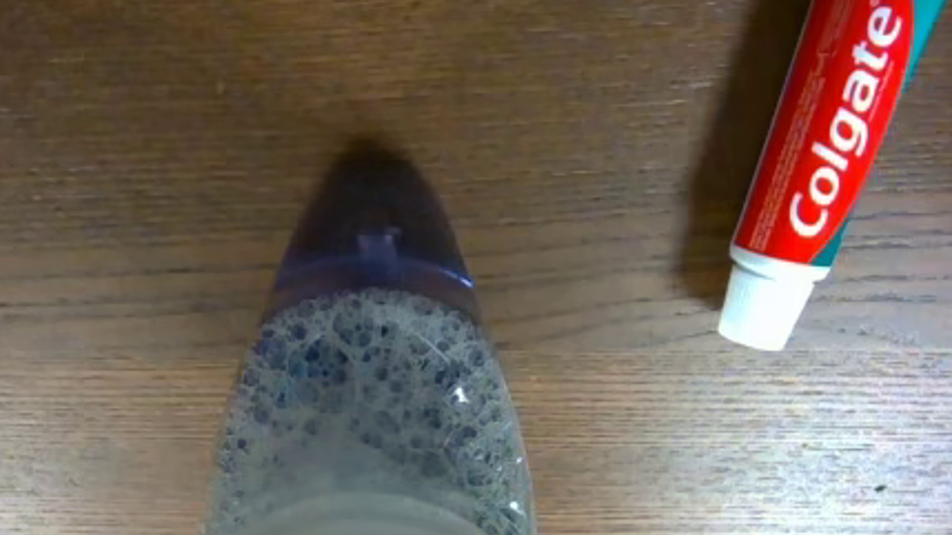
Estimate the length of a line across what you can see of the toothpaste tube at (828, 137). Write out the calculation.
True size ≈ 2.2 cm
Opposite edges: (776, 115), (874, 157)
Size in pixels = √((874 - 776)² + (157 - 115)²) = 107 px
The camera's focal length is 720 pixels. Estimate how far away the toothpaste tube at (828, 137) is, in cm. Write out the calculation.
Distance = focal length · true size / size in pixels = 720 · 2.2 / 107 = 14.8 cm
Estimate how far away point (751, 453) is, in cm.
20.8
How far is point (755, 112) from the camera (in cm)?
17.0
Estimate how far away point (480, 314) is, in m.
0.192
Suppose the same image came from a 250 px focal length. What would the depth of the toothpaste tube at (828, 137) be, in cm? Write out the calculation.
Distance = focal length · true size / size in pixels = 250 · 2.2 / 107 = 5.1 cm
